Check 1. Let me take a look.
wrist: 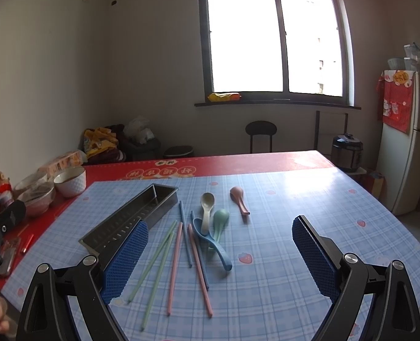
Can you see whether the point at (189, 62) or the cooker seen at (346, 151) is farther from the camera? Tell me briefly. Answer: Looks like the point at (189, 62).
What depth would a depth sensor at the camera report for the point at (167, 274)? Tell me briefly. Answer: I'd say 0.29 metres.
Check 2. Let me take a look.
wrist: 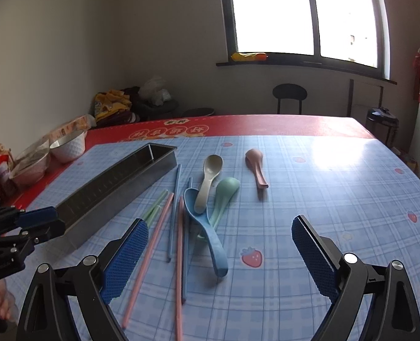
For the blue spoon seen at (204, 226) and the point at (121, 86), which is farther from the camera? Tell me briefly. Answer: It's the point at (121, 86).
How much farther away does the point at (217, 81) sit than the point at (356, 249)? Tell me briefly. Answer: Around 1.11 metres deeper.
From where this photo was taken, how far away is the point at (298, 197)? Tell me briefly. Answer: Close to 0.28 metres.
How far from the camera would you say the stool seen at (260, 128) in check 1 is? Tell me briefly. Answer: About 1.41 metres.
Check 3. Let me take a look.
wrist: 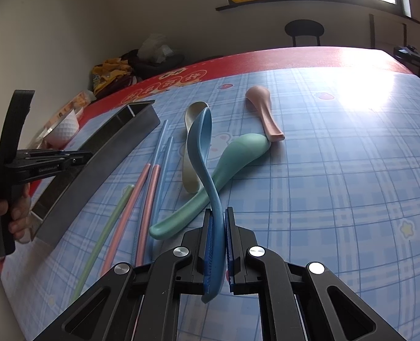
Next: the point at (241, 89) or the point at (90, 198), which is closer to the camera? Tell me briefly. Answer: The point at (90, 198) is the nearer one.
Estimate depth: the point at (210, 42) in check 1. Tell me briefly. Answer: The depth is 1.35 metres.
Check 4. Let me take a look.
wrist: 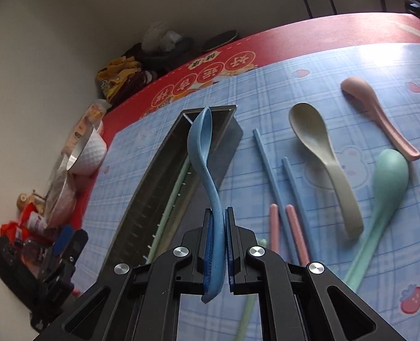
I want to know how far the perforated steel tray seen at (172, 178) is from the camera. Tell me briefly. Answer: It's roughly 0.26 metres from the lens.
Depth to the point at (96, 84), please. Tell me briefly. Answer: 0.87 metres or so.
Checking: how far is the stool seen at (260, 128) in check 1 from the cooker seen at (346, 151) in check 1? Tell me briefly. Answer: Around 0.70 metres.
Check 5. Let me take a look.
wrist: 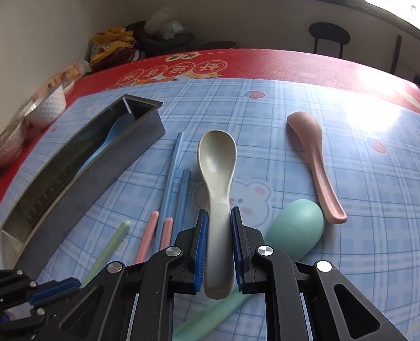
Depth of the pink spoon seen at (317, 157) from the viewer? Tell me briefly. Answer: I'd say 0.16 metres.
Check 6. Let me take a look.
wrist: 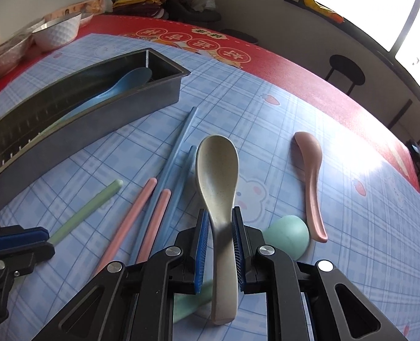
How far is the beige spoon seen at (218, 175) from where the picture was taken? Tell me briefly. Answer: About 0.14 metres.
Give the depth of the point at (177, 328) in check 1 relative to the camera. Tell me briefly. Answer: It's about 0.20 metres away.
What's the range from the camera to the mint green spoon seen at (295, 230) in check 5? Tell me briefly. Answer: The mint green spoon seen at (295, 230) in check 5 sits about 0.11 metres away.
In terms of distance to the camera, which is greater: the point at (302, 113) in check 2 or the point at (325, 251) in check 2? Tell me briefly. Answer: The point at (302, 113) in check 2, I'd say.
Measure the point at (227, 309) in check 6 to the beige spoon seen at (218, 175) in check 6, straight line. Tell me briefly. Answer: Close to 0.09 metres.
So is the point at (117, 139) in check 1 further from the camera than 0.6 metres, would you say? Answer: Yes
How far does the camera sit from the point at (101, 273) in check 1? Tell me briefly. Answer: About 0.06 metres from the camera.
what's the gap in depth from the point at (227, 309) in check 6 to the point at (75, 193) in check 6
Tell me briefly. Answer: The gap is 0.05 metres.
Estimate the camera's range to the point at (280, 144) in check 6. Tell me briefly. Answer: The depth is 0.21 metres.
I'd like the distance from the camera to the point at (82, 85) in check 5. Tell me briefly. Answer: Roughly 0.52 metres.
